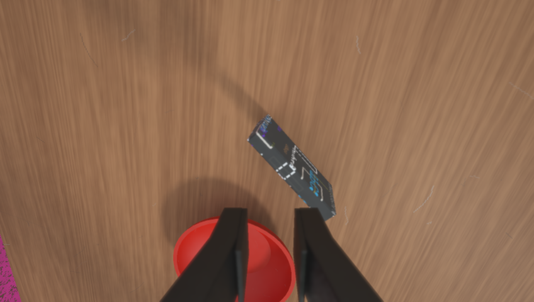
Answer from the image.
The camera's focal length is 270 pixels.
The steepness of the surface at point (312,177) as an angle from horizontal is 90 deg.
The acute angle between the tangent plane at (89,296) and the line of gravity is 90 deg.
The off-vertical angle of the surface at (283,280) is 36 deg.
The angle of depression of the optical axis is 66 deg.
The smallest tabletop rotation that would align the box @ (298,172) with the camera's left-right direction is 48 deg.
